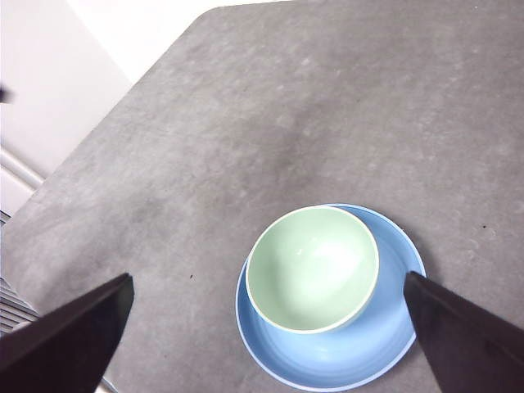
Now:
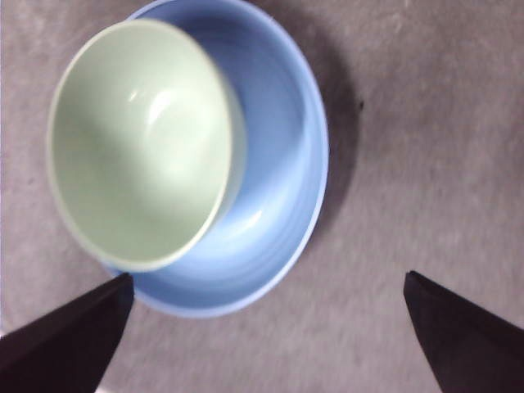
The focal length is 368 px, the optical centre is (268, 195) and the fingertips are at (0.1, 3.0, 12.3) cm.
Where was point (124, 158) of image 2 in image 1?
[279, 276]
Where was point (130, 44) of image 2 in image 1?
[319, 217]
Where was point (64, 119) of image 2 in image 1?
[264, 241]
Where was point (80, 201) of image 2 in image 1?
[254, 287]
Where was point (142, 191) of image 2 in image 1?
[284, 298]
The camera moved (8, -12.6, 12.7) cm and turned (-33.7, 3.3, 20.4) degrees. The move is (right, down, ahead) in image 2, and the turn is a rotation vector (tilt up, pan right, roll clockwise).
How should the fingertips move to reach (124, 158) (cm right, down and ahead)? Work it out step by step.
Match in image 1: (279, 276)
Lens distortion: small
Corrected for the turn = (279, 276) rotated by (33.7, -3.3, -20.4) degrees = (246, 51)
Disparity in x = 246 - 124 = 122 px
Pixels from centre = 246 - 268 = -22 px
Depth = (focal length · move right - pixels from centre · move ahead) / disparity = (368 · 8 - (-22) · 12.7) / 122 = (2944 - (-279.4)) / 122 = 3223.4 / 122 = 26.4 cm
Right of the camera = (x - centre x) · depth / focal length = (124 - 268) · 26.4 / 368 = -10.3 cm
Down from the camera = (y - centre y) · depth / focal length = (158 - 195) · 26.4 / 368 = -2.7 cm
From the fingertips = (right, down, depth) - fingertips = (-10.3, -2.7, 26.4) - (0.1, 3.0, 12.3) = (-10.4, -5.7, 14.1) cm
Between the fingers? no
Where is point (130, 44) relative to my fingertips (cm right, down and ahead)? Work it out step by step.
Match in image 1: (319, 217)
Lens distortion: small
Corrected for the turn = (319, 217) rotated by (33.7, -3.3, -20.4) degrees = (266, -34)
Disparity in x = 266 - 130 = 136 px
Pixels from centre = 266 - 268 = -2 px
Depth = (focal length · move right - pixels from centre · move ahead) / disparity = (368 · 8 - (-2) · 12.7) / 136 = (2944 - (-25.4)) / 136 = 2969.4 / 136 = 21.8 cm
Right of the camera = (x - centre x) · depth / focal length = (130 - 268) · 21.8 / 368 = -8.2 cm
Down from the camera = (y - centre y) · depth / focal length = (44 - 195) · 21.8 / 368 = -8.9 cm
From the fingertips = (right, down, depth) - fingertips = (-8.2, -8.9, 21.8) - (0.1, 3.0, 12.3) = (-8.3, -11.9, 9.5) cm
Between the fingers? no
